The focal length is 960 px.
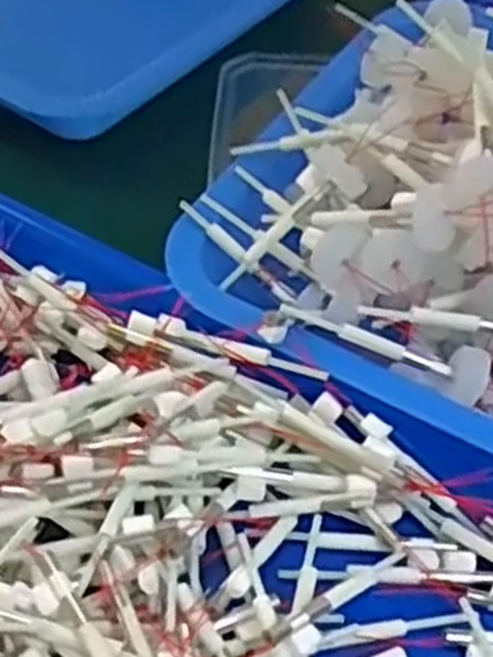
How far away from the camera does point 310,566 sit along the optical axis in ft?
0.903

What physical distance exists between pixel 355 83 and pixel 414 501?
7.70 inches

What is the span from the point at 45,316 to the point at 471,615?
16.8cm

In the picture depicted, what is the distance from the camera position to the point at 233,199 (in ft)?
1.186

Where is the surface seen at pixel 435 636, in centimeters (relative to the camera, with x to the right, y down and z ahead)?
(5.4, 8.9, 27.2)

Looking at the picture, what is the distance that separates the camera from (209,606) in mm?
260

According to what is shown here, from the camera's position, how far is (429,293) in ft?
1.096

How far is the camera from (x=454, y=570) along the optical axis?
0.287 m

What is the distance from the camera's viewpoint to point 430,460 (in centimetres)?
29.7

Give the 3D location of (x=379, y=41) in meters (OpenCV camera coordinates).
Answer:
(0.054, -0.117, 0.418)

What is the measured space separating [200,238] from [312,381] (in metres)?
0.072

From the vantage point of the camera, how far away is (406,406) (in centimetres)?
30.4

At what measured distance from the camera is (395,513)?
29.4 cm

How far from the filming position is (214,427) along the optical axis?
0.288 m

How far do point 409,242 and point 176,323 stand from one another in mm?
79

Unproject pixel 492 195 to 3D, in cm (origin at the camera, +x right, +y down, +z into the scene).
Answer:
(7.4, -4.0, 30.4)

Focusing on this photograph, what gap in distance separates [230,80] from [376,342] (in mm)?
199

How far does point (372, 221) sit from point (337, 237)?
0.041 ft
